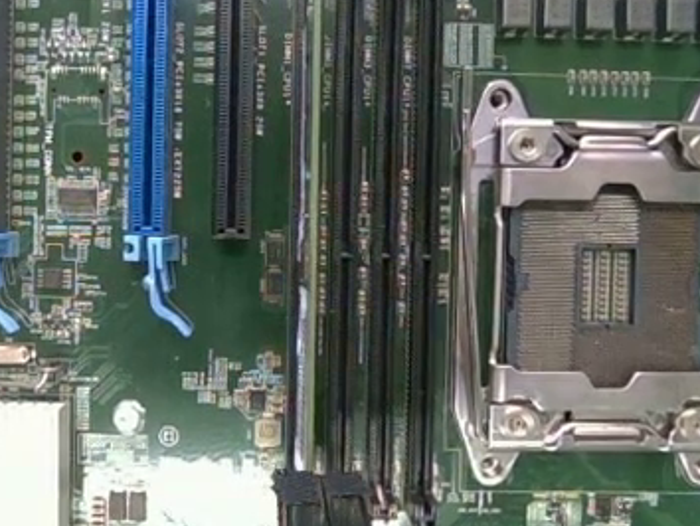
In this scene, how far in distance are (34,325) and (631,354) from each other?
15.4 centimetres

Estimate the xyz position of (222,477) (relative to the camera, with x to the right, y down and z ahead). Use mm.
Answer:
(-33, 56, 200)

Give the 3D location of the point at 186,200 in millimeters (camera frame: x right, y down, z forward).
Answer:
(-42, -16, 197)

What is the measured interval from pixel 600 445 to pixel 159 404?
11.4cm

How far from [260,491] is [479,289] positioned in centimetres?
7.7

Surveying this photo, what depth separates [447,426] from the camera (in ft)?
0.67

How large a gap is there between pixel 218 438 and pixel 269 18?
0.11 meters

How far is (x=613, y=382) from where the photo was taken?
0.21 metres

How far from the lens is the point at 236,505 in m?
0.20

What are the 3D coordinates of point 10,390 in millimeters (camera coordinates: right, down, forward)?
(-87, 33, 194)

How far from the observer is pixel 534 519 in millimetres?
209

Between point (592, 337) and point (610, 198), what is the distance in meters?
0.04

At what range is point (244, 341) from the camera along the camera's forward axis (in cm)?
19.9

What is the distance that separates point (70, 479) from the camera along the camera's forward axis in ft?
0.64

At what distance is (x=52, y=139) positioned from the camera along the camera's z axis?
193 millimetres

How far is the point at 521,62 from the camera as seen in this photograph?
204 millimetres

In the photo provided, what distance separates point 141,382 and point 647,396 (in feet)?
0.43

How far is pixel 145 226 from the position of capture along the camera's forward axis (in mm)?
191
